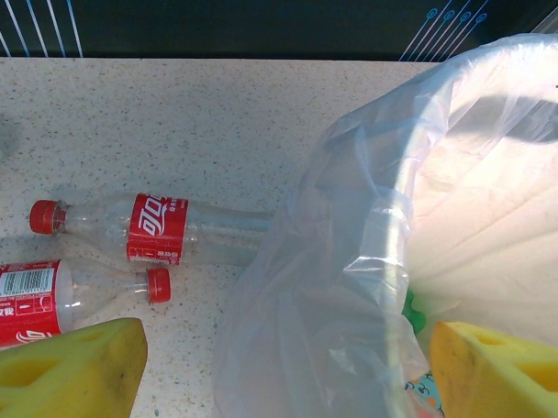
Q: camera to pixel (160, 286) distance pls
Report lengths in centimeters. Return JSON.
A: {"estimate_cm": 31.0}
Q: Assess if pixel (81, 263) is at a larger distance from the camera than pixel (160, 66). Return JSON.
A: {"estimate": false}
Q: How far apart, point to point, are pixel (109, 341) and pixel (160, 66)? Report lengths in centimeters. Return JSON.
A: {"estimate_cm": 45.3}
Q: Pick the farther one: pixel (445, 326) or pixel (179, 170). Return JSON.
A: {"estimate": "pixel (179, 170)"}
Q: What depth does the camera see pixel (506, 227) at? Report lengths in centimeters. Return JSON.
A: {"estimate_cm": 25.8}
